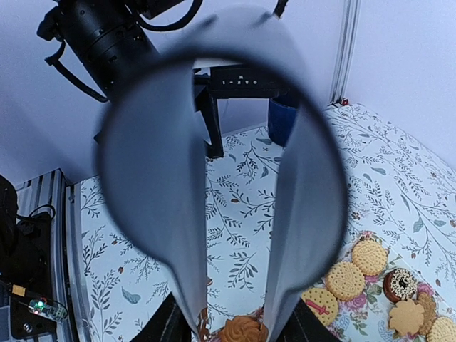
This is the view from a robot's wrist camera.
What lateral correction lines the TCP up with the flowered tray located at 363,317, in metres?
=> 0.147 right
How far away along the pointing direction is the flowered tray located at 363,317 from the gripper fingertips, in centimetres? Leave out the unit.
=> 5.3
